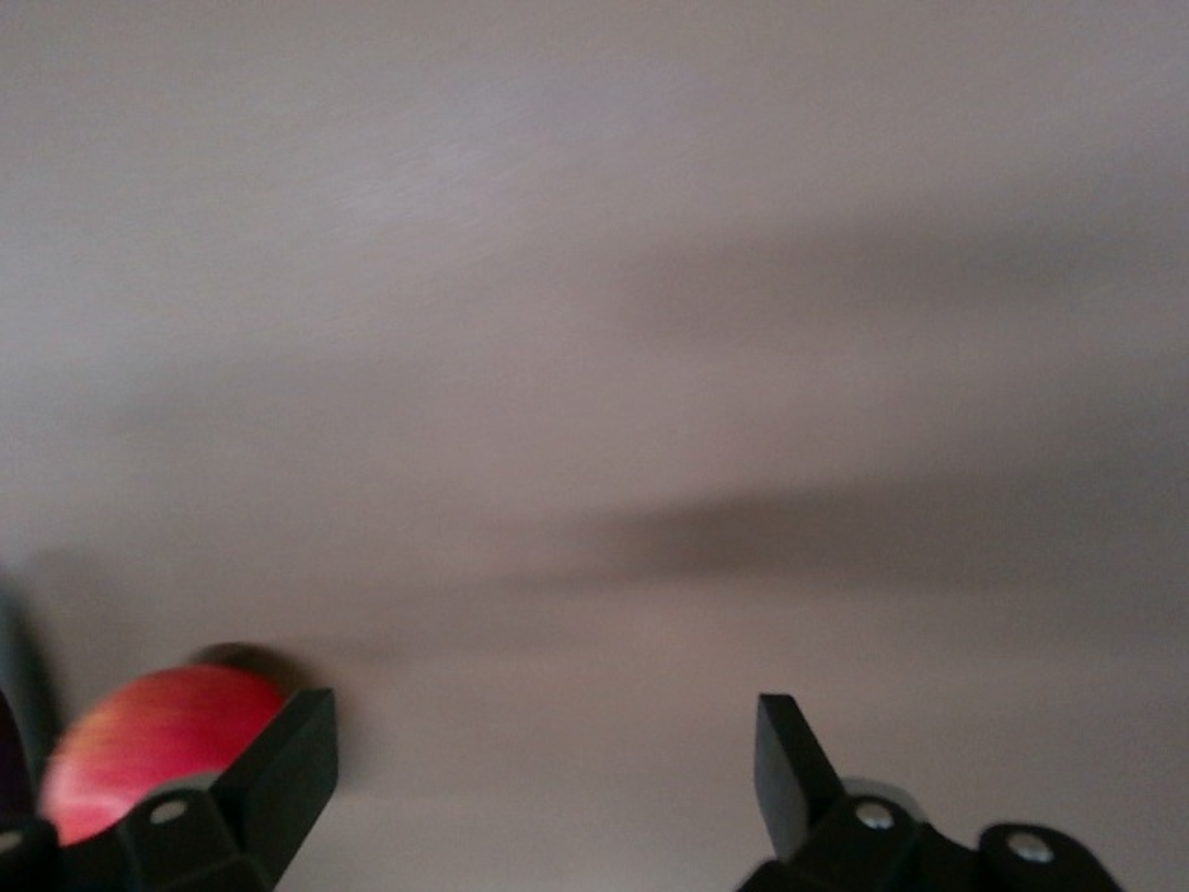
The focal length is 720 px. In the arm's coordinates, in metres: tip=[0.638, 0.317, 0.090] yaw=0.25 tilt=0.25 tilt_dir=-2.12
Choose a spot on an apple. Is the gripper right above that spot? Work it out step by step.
Apple: pixel (179, 723)
Spot straight below the gripper: (613, 543)
Error right in the image ≈ -0.146 m
Error up in the image ≈ -0.058 m
Image right, in the arm's axes = (cos(yaw), sin(yaw)) = (cos(0.25), sin(0.25)) = (0.969, 0.247)
Image up, in the arm's axes = (-sin(yaw), cos(yaw)) = (-0.247, 0.969)
Move = error right × image right + error up × image up = -0.146 × (0.969, 0.247) + (-0.058) × (-0.247, 0.969) = (-0.127, -0.092) m
Target = tip + move = (0.638, 0.317) + (-0.127, -0.092) = (0.511, 0.225) m
Distance to move = √((-0.127)² + (-0.092)²) = 0.157 m
Lined up (within 0.02 m)? 0.157 ≥ 0.02, so no
